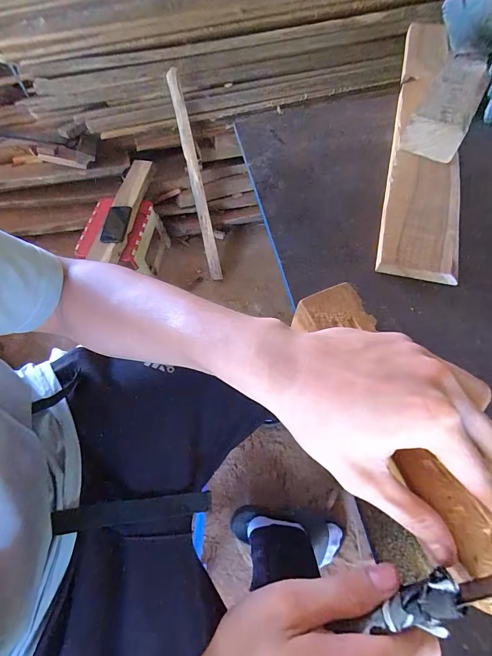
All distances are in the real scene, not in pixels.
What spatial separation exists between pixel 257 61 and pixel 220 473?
1284mm

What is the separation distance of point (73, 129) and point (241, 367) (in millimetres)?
1434

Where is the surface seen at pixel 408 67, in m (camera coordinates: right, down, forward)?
(0.240, -0.387, 0.488)

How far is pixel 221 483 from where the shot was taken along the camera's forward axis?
3.043 feet

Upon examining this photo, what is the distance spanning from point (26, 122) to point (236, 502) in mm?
1693

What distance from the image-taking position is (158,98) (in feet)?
3.504

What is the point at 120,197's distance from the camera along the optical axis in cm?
109.0

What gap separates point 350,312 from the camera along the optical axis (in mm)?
252

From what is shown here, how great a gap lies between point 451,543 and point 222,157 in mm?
1228

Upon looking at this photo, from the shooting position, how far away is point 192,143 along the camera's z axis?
1098 mm

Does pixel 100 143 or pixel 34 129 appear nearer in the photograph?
pixel 100 143

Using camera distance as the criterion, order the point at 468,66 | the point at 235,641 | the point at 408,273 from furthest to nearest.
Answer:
the point at 468,66
the point at 408,273
the point at 235,641

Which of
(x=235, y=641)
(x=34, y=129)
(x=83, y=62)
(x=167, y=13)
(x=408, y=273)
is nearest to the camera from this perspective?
(x=235, y=641)

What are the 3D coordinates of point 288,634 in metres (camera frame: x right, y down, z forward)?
(0.022, 0.161, 0.183)

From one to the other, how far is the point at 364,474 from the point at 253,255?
1.072m

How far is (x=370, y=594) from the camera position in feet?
0.635

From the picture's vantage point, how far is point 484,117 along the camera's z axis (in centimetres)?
43.2

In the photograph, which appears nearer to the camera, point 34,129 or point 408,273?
point 408,273

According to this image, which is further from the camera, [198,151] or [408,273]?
[198,151]

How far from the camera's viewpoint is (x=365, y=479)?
0.604ft

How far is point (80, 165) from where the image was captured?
3.859 feet

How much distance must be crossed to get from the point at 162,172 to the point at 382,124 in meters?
0.919

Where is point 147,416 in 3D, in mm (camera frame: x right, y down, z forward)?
(-134, 118, 439)
